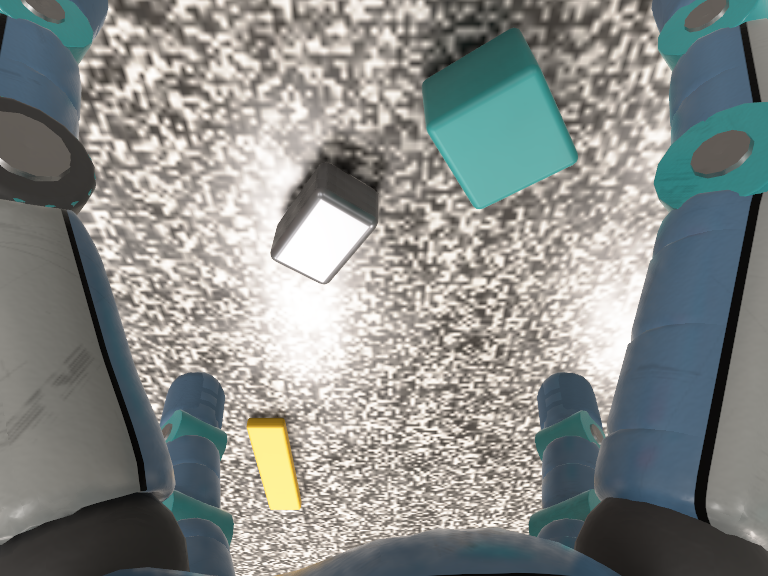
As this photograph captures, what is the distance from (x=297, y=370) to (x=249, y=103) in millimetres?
162

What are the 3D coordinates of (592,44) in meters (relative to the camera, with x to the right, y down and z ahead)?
(0.076, -0.089, 0.204)

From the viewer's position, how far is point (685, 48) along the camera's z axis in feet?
0.246

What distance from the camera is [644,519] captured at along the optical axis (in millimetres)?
45

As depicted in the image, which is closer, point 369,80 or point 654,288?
point 654,288

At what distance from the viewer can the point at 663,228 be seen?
0.201 ft

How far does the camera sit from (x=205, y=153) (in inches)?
9.21

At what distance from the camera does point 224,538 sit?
4.41 inches

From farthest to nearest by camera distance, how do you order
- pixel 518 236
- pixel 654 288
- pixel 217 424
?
pixel 518 236 → pixel 217 424 → pixel 654 288

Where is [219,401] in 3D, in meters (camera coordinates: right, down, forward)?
(-0.045, 0.031, 0.153)

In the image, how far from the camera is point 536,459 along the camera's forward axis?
0.390 metres

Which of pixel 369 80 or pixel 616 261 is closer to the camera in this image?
pixel 369 80

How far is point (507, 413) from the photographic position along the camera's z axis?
13.96 inches

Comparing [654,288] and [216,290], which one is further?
[216,290]

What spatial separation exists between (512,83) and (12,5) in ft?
0.451

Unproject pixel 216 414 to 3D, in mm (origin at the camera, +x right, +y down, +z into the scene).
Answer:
(-44, 34, 148)

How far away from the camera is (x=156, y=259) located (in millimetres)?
272

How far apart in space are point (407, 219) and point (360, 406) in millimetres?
144

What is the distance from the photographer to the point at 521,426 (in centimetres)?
36.4

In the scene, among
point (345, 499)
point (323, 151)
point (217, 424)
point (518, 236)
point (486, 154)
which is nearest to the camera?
point (217, 424)

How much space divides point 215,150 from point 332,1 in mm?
77

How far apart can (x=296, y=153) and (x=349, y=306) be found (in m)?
0.090

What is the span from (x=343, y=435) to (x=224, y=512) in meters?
0.256
